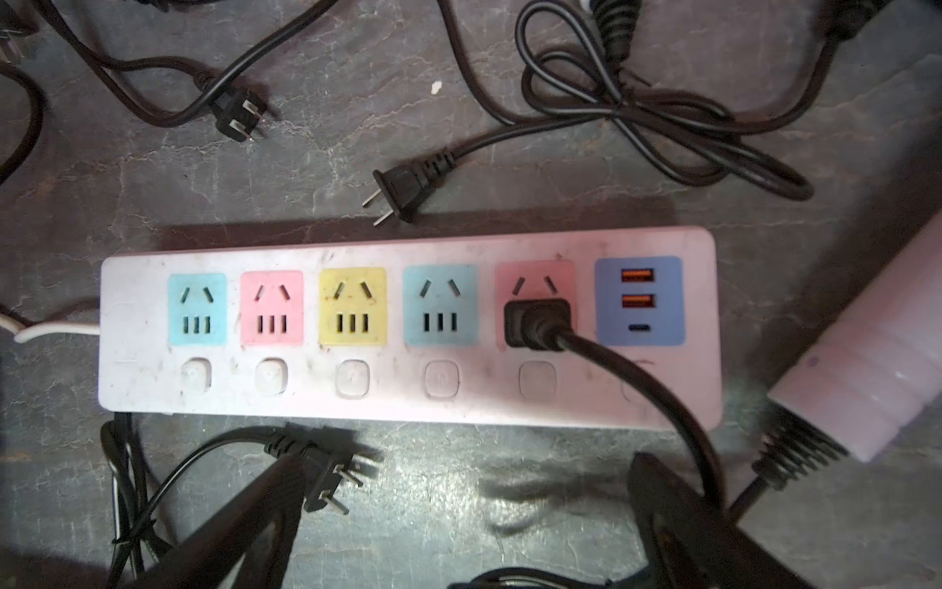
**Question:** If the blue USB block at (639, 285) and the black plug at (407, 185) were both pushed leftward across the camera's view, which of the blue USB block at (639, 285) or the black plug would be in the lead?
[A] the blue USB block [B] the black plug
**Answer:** B

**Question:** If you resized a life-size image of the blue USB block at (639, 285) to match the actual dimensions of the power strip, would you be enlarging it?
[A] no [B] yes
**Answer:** B

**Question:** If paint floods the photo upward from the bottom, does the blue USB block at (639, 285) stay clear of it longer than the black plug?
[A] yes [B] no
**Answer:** B

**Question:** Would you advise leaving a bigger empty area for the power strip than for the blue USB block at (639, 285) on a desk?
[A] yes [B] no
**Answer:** A

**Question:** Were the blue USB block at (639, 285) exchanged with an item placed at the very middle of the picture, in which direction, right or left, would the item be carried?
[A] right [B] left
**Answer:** A

